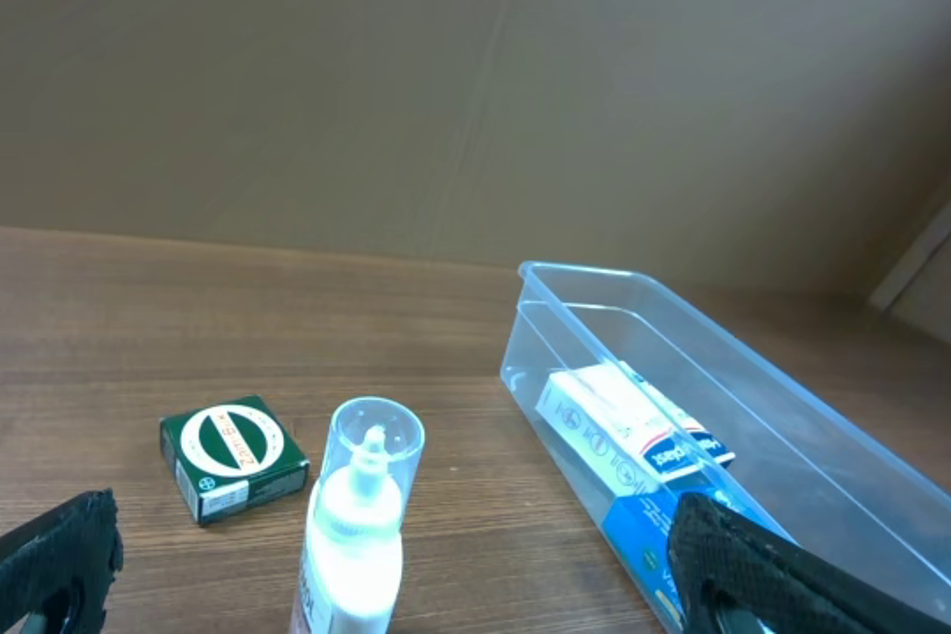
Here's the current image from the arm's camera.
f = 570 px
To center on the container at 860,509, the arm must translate right.
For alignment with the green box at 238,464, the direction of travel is left.
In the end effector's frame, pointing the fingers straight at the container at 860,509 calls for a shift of 26 cm right and 16 cm down.
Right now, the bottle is 8 cm from the gripper tips.
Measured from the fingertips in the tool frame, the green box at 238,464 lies 8 cm left, 13 cm down and 17 cm forward.
